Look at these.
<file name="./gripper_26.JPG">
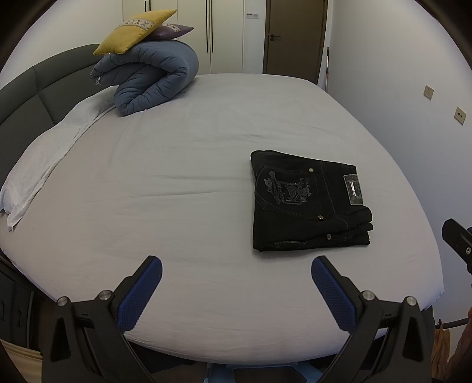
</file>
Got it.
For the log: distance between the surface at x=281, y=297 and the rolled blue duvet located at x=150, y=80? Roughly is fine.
105 centimetres or so.
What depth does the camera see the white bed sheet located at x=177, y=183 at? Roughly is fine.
It's roughly 41 centimetres from the lens.
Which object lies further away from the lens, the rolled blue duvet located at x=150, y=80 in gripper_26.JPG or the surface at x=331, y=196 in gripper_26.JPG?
The rolled blue duvet located at x=150, y=80 in gripper_26.JPG is further away.
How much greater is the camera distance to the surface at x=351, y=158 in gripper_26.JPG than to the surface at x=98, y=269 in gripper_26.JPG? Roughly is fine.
It's 21 centimetres farther away.
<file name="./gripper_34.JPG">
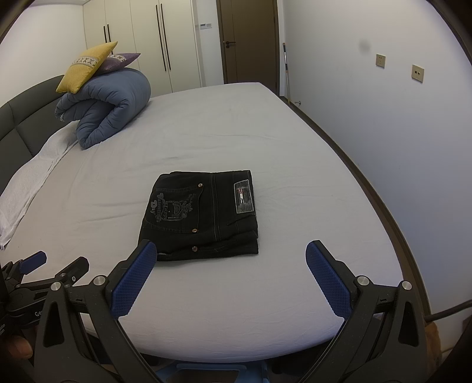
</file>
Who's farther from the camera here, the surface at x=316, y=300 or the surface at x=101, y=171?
The surface at x=101, y=171 is more distant.
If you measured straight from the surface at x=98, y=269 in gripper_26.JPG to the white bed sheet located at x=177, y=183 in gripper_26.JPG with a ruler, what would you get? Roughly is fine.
My estimate is 26 centimetres.
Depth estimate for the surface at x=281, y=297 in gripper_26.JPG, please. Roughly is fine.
It's roughly 25 centimetres from the lens.
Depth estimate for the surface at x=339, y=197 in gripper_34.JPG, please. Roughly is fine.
Approximately 40 centimetres.
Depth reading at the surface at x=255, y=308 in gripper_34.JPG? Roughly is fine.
Somewhere near 26 centimetres.
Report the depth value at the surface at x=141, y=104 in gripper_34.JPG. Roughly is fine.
103 centimetres from the camera.
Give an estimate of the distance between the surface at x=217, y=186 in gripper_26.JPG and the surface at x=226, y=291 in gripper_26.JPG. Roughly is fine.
That's roughly 22 centimetres.
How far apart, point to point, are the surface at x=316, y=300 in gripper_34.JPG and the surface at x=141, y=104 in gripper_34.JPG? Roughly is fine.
It comes to 134 centimetres.
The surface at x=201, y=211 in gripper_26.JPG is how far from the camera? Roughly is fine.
Approximately 35 centimetres.
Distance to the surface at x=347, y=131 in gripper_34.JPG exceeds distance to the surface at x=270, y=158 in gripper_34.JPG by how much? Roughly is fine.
Looks like 86 centimetres.
